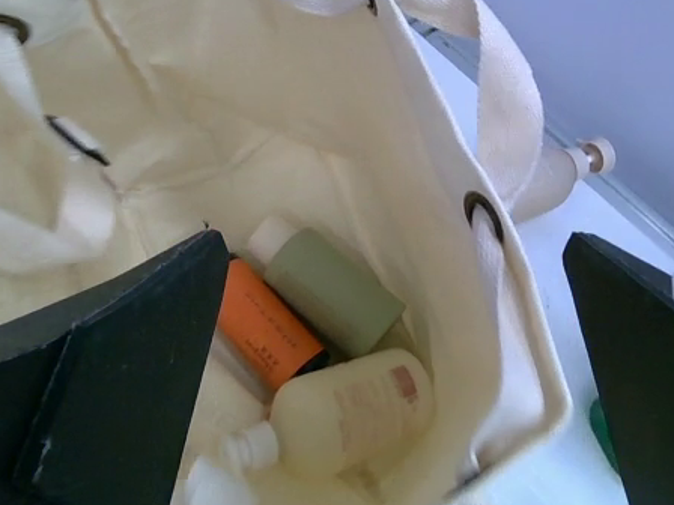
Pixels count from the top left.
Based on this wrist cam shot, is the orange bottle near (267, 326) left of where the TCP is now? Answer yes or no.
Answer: yes
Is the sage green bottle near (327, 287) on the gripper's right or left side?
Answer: left
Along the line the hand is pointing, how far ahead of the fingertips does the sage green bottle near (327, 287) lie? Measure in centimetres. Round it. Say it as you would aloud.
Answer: nineteen centimetres
